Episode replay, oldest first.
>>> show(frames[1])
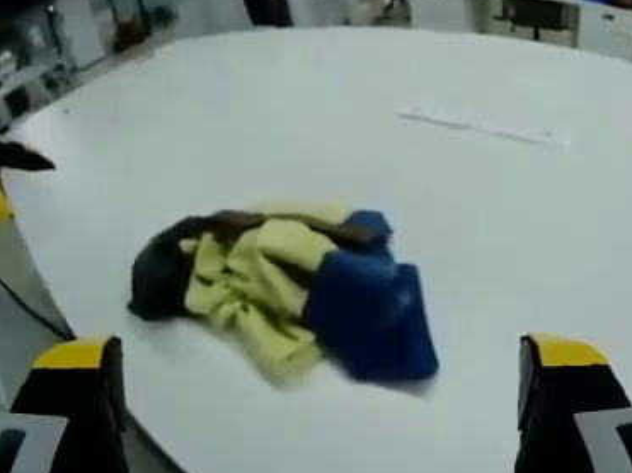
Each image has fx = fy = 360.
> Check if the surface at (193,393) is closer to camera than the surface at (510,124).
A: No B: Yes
B: Yes
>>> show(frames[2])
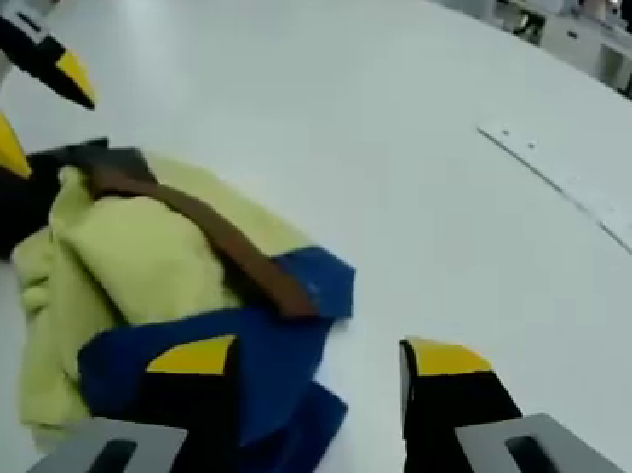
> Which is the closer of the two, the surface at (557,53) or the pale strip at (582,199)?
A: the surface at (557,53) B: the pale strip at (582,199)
B: the pale strip at (582,199)
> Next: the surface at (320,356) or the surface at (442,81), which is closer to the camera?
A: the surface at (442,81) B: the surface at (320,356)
B: the surface at (320,356)
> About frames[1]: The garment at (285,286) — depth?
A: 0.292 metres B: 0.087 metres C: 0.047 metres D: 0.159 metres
A: 0.292 metres
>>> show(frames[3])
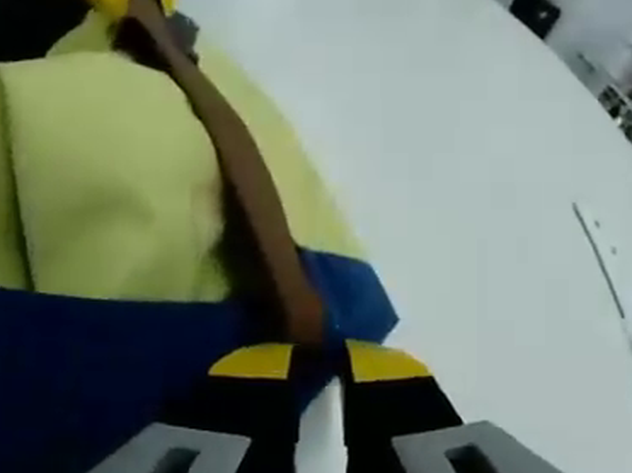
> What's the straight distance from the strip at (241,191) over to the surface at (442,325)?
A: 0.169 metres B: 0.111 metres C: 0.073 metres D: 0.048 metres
B: 0.111 metres
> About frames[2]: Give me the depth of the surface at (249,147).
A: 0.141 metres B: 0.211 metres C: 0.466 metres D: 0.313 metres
D: 0.313 metres
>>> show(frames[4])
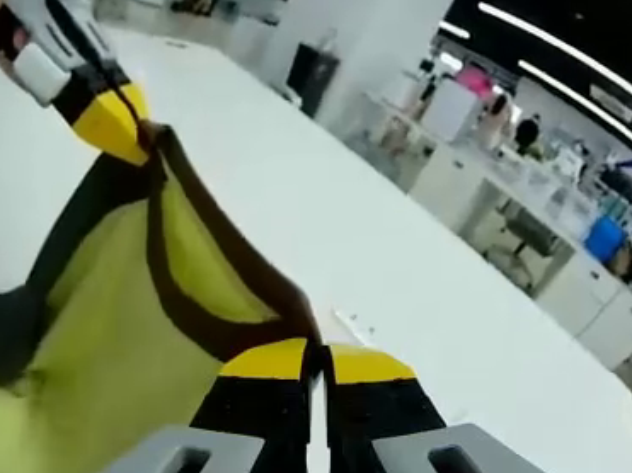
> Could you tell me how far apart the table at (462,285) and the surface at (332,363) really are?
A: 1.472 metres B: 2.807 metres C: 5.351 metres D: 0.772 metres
D: 0.772 metres
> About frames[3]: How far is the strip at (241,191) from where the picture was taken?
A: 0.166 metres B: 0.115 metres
B: 0.115 metres
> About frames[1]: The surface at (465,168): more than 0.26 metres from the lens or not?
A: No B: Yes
B: Yes
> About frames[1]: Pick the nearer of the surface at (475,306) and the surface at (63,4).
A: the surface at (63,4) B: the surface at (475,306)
B: the surface at (475,306)
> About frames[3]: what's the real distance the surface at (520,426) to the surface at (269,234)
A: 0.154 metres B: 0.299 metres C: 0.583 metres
A: 0.154 metres
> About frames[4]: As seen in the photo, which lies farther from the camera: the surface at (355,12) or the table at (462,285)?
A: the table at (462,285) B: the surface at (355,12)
B: the surface at (355,12)
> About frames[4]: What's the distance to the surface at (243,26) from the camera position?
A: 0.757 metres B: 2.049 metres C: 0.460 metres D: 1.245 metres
B: 2.049 metres
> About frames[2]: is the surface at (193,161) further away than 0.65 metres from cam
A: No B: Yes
A: No
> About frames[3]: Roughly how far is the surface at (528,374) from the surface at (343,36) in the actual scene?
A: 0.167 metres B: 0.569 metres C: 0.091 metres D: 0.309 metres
D: 0.309 metres
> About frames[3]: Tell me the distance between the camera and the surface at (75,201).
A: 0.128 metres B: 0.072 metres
B: 0.072 metres
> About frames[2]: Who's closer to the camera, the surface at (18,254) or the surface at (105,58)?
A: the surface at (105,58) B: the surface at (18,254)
B: the surface at (18,254)
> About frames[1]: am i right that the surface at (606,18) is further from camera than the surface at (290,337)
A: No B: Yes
B: Yes
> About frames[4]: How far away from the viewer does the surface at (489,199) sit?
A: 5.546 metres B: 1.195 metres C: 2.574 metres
C: 2.574 metres
